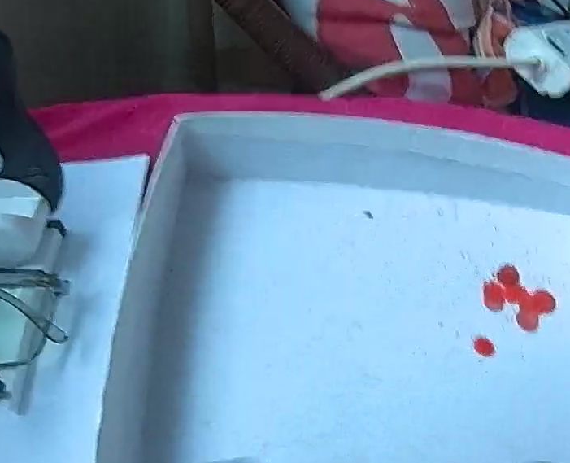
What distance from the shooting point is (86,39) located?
58.4cm

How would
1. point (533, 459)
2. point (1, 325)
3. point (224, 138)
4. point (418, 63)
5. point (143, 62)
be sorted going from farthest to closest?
point (143, 62)
point (418, 63)
point (224, 138)
point (1, 325)
point (533, 459)

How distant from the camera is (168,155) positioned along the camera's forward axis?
0.23 metres

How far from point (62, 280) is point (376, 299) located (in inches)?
5.79

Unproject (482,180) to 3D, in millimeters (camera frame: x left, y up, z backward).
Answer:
(-104, 31, -257)

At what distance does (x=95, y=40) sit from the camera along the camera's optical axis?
610 millimetres

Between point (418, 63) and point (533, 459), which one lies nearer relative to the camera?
point (533, 459)

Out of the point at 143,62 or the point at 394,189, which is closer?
the point at 394,189

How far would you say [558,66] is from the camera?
0.31 metres

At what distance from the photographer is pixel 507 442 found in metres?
0.19

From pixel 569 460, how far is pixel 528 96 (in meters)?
0.32

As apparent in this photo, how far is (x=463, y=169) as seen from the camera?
25.3 centimetres

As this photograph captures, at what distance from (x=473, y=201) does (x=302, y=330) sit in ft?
0.41

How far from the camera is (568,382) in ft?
0.67

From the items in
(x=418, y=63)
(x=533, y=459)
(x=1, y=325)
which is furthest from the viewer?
(x=418, y=63)

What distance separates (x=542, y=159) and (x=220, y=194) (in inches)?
6.68

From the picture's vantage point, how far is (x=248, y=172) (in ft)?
0.87

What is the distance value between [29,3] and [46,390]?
42.1cm

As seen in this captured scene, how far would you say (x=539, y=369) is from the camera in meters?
0.21

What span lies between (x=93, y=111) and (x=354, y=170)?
0.17m

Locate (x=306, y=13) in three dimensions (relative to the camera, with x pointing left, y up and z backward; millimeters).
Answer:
(-8, 148, -317)

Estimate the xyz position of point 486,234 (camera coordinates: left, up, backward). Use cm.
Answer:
(-10.6, 0.1, -25.2)
